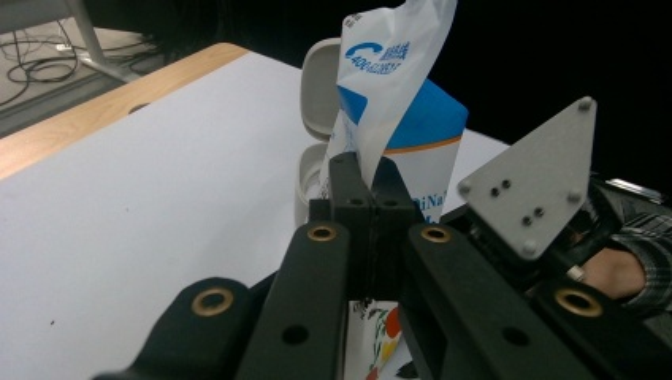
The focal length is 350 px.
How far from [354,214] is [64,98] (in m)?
1.955

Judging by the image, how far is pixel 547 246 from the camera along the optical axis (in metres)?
0.162

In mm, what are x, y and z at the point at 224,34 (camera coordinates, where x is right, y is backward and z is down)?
(-485, -1483, -678)

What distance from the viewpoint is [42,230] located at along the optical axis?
31.2 centimetres

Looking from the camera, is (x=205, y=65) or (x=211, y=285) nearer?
(x=211, y=285)

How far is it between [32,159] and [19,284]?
199 millimetres

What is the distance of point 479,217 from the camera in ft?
0.601

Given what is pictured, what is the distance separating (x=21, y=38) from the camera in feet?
6.075

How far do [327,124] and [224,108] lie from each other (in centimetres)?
25.5

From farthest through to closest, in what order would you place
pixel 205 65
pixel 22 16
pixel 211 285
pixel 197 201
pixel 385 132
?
1. pixel 22 16
2. pixel 205 65
3. pixel 197 201
4. pixel 385 132
5. pixel 211 285

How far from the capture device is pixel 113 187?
1.171 ft

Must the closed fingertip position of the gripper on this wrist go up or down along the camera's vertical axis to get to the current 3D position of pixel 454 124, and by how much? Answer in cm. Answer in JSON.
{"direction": "up", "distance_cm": 3.2}

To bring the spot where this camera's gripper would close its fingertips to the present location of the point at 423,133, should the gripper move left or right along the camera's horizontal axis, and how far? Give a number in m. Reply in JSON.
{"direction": "right", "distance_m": 0.023}

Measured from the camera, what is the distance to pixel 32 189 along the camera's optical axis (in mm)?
344

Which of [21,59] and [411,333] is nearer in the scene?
[411,333]

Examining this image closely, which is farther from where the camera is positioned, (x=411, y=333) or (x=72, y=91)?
(x=72, y=91)

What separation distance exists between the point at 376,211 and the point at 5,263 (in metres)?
0.353

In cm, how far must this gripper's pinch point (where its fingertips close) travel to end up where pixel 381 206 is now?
2.7

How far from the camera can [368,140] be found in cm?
10.6

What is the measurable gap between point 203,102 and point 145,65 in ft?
5.503

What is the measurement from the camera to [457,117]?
0.124 meters

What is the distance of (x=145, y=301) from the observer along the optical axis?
0.276 metres

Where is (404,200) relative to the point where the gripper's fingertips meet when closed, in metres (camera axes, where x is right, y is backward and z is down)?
(0.009, 0.023, -0.005)

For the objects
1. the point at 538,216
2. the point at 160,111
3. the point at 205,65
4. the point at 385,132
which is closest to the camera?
the point at 385,132

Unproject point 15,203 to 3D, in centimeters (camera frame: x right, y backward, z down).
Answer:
(-31.1, -33.0, 1.3)

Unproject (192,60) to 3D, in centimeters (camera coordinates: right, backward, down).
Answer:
(-25.5, -60.8, -23.0)

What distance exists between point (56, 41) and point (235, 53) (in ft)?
6.237
